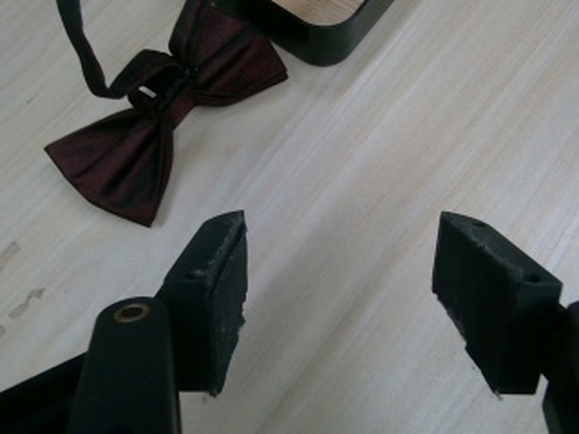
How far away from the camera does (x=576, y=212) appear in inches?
7.20

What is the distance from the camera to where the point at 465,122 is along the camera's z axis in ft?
0.652

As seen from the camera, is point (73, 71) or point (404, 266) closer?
point (404, 266)

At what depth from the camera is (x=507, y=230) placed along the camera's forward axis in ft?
0.600

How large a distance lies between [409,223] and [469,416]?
88 millimetres

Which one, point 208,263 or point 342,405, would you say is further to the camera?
point 342,405

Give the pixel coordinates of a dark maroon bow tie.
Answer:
[163,116]

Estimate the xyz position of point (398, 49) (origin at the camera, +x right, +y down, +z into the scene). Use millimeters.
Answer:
(60, -91, 212)

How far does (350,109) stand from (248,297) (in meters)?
0.108

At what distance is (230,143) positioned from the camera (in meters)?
0.202

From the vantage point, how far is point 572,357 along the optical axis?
0.061 m

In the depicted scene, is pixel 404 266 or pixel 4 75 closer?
pixel 404 266

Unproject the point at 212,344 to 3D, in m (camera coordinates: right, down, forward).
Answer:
(-0.014, 0.024, 0.075)

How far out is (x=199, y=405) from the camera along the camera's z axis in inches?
6.76

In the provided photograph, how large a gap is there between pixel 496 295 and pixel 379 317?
107mm

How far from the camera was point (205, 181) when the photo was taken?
197 mm

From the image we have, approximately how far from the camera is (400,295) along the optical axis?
0.585 ft

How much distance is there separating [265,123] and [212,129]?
0.089ft
